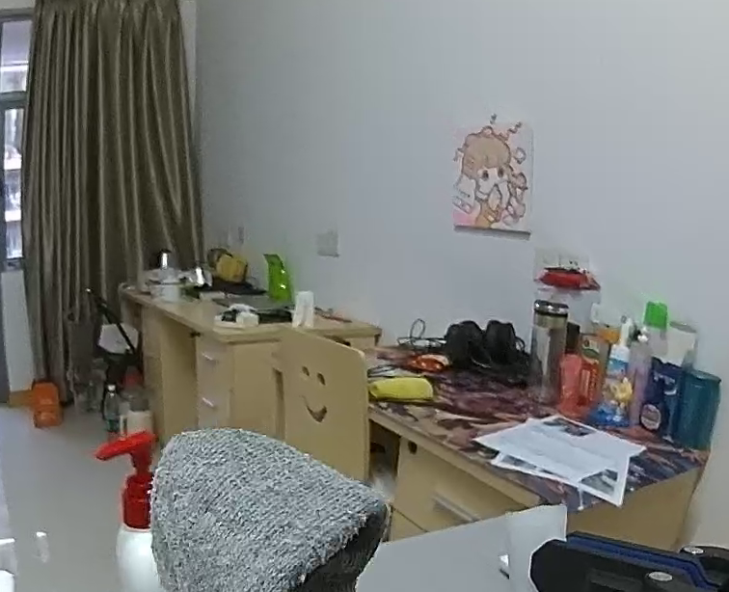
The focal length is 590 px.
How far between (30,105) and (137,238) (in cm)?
111.9

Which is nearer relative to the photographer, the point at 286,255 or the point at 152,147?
the point at 286,255

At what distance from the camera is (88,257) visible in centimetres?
335.7

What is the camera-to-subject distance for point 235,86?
313.1 centimetres

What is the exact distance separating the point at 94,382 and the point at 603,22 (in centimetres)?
297.0

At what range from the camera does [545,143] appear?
1435mm

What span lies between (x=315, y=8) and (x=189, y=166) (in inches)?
64.96

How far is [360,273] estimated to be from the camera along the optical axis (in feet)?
7.13

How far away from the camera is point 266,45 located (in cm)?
277.6

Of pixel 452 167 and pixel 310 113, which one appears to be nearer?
pixel 452 167

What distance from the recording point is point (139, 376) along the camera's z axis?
2.86m

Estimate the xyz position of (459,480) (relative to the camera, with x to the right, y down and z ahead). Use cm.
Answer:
(15.5, 28.1, 89.6)

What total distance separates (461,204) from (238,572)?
66.27 inches

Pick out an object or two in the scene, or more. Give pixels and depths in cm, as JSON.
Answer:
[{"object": "grey sock", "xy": [251, 554], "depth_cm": 8.6}]

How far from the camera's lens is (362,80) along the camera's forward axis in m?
2.11

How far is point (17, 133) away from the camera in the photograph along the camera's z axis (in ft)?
10.64

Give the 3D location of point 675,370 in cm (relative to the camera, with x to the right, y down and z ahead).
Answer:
(62.9, 10.2, 107.7)

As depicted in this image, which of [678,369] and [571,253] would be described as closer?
[678,369]
